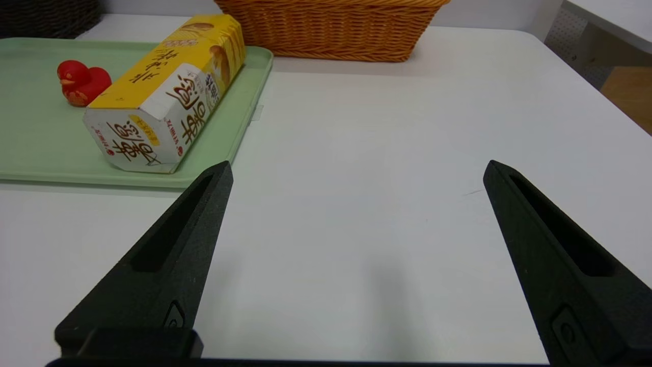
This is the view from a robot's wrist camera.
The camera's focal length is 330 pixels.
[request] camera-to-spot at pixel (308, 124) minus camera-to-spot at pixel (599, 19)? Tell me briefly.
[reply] Estimated -11.6 in.
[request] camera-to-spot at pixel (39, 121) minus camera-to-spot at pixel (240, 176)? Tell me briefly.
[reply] Estimated 1.9 in.
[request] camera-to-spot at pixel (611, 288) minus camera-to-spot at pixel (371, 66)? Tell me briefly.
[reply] Estimated -14.5 in.
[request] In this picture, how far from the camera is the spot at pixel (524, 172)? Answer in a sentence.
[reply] That's 11.3 in.
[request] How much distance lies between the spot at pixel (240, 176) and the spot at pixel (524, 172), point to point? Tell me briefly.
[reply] ~9.7 in
